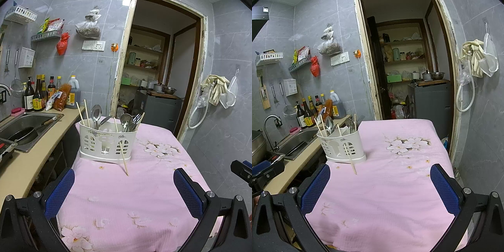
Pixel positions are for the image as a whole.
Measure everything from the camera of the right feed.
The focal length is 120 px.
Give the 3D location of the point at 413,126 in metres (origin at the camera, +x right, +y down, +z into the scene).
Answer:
(0.191, 0.004, 0.629)

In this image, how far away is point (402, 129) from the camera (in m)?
0.627

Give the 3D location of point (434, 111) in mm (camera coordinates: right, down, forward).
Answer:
(658, -170, 1267)

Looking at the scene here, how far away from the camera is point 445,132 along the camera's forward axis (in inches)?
53.28

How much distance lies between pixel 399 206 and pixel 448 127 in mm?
1370

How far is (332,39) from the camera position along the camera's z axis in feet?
2.390

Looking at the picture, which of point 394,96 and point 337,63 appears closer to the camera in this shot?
point 337,63

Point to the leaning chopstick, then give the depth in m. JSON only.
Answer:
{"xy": [352, 162], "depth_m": 0.441}

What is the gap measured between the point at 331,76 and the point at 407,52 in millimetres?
1627

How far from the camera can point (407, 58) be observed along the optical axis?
1.860m

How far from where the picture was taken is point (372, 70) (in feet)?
2.935

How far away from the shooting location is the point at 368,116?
3.412 ft

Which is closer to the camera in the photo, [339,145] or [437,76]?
[339,145]

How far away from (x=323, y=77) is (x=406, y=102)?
1.348 metres

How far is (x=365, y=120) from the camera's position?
1.060 meters

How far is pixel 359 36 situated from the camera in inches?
29.85

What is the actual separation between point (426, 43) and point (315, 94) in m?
1.921

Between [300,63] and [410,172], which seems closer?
[410,172]
